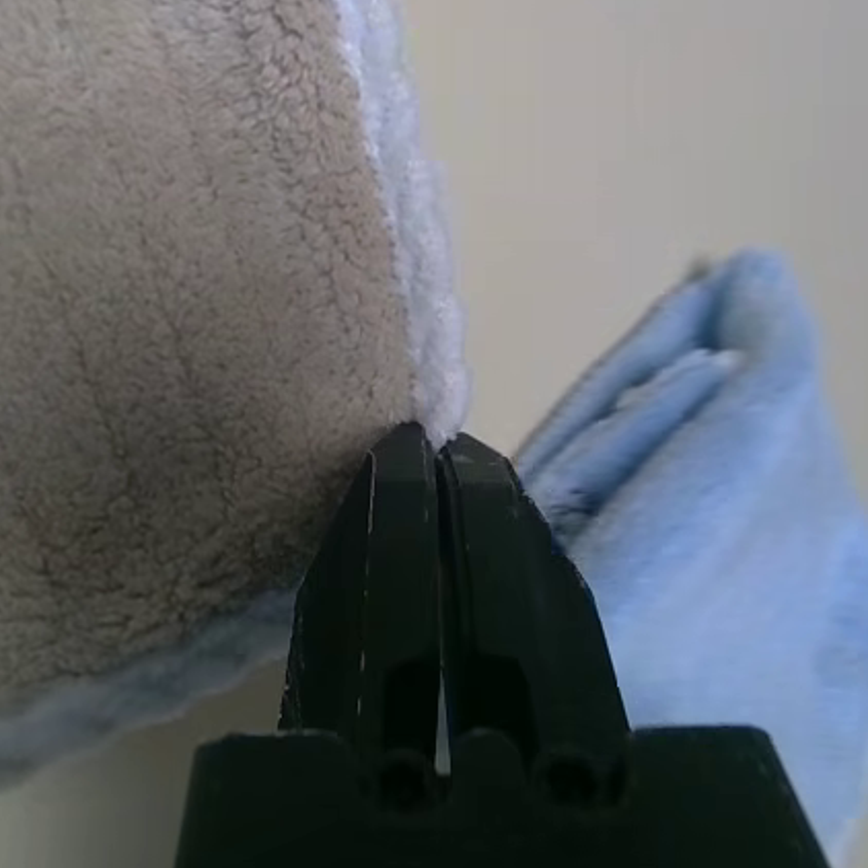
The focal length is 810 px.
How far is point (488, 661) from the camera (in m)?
0.08
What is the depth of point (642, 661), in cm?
16.0
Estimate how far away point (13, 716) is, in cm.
11.9
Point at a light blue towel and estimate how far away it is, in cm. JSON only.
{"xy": [685, 474], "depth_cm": 16.0}
